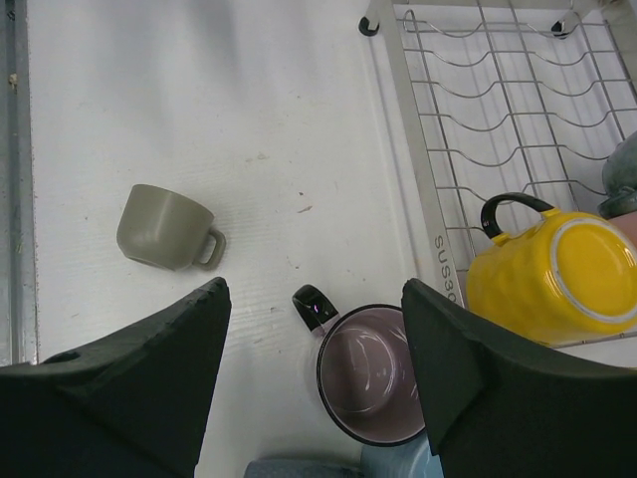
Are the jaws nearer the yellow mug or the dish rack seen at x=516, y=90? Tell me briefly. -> The nearer one: the yellow mug.
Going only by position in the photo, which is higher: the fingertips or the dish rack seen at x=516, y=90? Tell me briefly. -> In the photo, the dish rack seen at x=516, y=90 appears higher than the fingertips.
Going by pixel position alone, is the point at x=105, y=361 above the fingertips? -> No.
